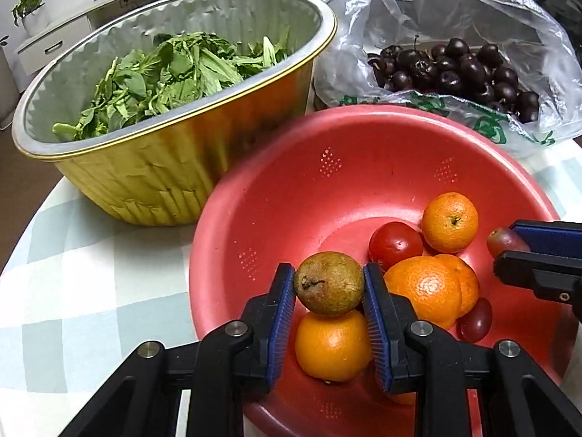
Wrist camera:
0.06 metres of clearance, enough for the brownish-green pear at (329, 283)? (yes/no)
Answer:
Yes
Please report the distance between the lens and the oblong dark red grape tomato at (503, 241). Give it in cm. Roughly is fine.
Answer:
12 centimetres
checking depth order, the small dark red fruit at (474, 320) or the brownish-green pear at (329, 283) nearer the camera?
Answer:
The brownish-green pear
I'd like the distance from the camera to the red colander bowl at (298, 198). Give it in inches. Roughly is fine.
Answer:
7 inches
